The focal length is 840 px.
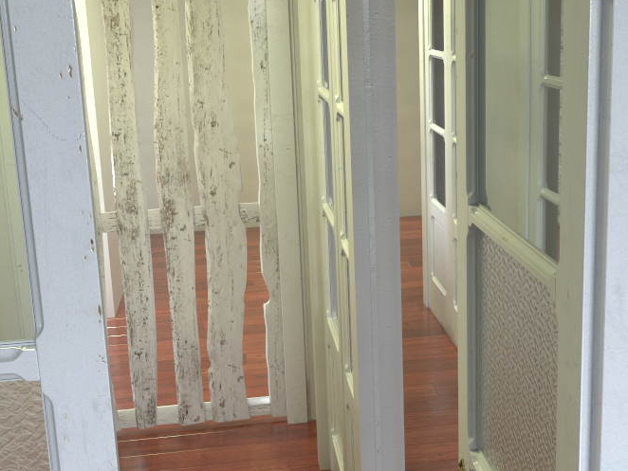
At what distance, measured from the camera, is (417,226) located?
23.7 feet

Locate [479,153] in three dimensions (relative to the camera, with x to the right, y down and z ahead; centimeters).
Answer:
(26, -13, 131)

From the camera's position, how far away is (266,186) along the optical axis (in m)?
3.76

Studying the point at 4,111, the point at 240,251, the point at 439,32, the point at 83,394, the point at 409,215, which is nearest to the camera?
the point at 4,111

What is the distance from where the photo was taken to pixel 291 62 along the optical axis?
3583 millimetres

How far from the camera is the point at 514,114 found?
114 centimetres

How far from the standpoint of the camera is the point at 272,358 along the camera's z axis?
3.98 m

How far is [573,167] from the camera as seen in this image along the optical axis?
916 millimetres

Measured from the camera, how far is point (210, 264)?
3.83 metres

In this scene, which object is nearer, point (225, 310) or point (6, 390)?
point (6, 390)

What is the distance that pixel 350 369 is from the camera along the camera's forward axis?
9.20 feet

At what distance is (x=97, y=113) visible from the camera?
203 inches

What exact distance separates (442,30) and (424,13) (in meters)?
0.16

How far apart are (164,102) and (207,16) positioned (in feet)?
1.36

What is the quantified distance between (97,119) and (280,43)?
200 centimetres

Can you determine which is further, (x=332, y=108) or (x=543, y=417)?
(x=332, y=108)

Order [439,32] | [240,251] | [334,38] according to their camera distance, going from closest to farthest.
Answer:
[334,38]
[240,251]
[439,32]

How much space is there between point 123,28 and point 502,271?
2.67m

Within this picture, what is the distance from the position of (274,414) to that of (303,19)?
6.28 feet

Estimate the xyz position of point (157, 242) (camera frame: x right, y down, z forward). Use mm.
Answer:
(-1310, 52, 7114)

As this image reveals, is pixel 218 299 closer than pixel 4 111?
No

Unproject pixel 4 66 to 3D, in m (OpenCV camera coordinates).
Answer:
(-0.29, -0.16, 0.79)

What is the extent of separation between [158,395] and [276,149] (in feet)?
4.98
